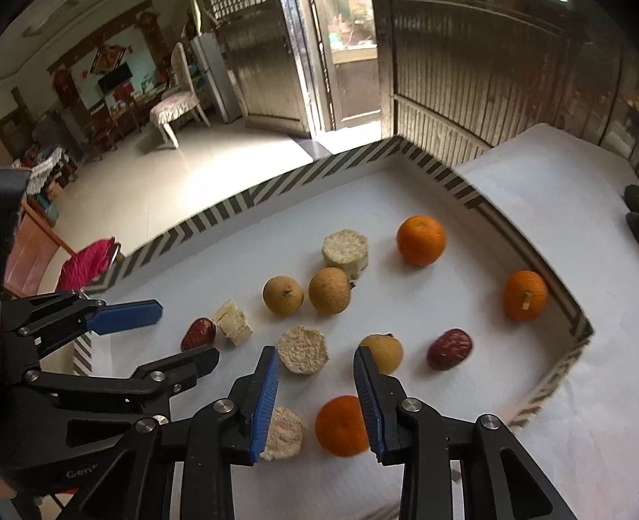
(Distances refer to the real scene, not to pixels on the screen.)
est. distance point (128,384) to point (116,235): 215.1 centimeters
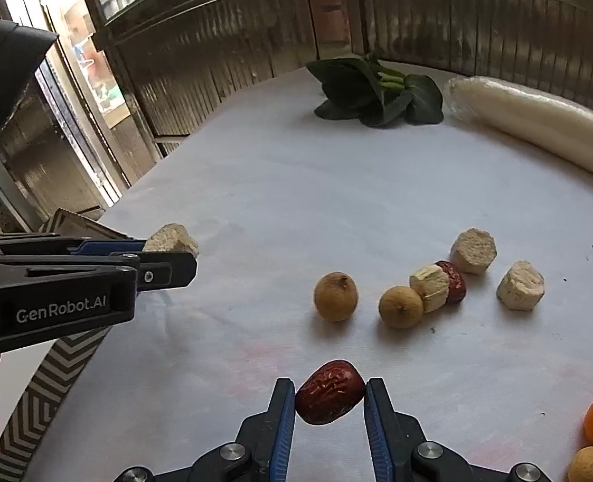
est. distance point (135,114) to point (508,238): 124.9 centimeters
